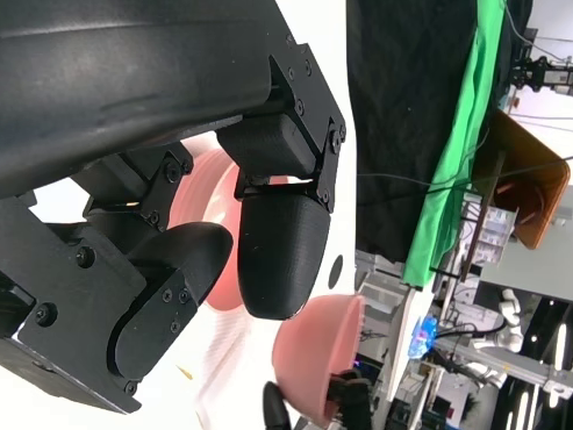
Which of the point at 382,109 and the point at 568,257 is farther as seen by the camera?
the point at 568,257

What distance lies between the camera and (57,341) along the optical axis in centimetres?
8.1

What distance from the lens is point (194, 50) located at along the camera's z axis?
0.078 meters

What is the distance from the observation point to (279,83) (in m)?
0.116

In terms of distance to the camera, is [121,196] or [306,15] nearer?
[121,196]

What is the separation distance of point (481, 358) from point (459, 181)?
1.902 m

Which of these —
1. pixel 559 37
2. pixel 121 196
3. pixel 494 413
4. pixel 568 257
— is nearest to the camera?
pixel 121 196

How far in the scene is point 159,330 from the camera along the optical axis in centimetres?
10.3

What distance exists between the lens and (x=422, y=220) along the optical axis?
3.423 ft

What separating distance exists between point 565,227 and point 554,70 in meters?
0.575

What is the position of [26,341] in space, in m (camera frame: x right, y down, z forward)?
(-0.044, 0.021, 0.076)

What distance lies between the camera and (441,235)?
110.3cm

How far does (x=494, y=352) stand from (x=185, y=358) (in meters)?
2.602

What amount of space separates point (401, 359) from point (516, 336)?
1.367 metres

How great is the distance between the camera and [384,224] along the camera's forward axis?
1.107 metres

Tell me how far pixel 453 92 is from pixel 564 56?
1.269m

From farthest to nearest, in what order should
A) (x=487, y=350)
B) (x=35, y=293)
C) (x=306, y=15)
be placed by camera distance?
1. (x=487, y=350)
2. (x=306, y=15)
3. (x=35, y=293)

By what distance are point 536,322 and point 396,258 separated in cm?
451.2

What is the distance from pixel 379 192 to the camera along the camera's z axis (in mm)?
1049

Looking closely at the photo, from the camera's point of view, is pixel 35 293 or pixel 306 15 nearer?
pixel 35 293

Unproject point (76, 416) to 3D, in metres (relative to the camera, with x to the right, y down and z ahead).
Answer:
(-0.136, 0.131, 0.292)

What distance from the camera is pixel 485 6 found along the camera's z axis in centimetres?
74.9

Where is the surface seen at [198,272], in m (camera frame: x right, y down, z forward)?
(-0.022, 0.014, 0.115)
